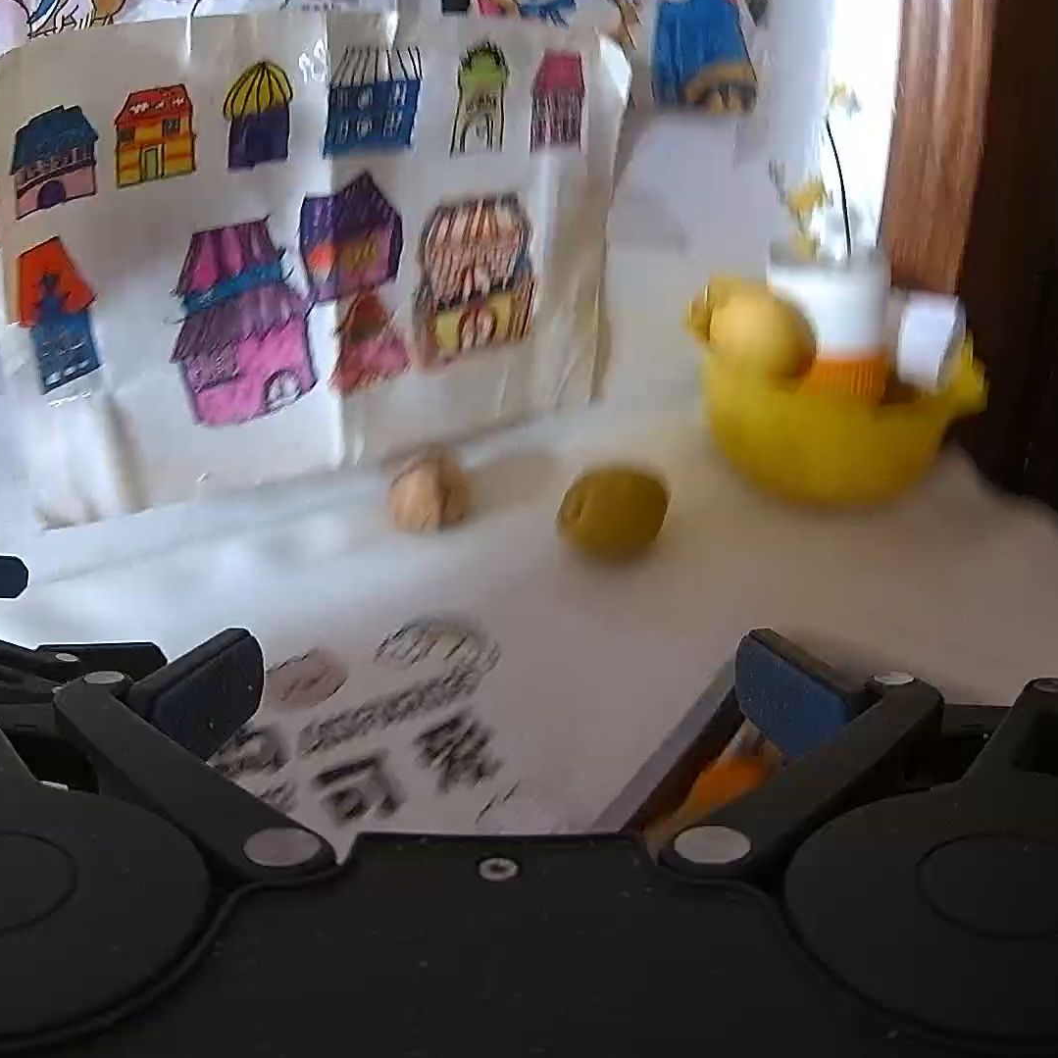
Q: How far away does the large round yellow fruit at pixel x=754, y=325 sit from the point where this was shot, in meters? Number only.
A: 0.389
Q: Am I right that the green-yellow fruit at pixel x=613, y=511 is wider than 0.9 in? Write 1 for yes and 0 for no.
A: 1
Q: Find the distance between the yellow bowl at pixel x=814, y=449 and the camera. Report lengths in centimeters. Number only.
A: 40.7
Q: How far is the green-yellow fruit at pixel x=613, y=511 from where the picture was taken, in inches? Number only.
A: 15.2
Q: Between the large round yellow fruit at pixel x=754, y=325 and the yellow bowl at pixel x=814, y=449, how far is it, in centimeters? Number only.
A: 8.4
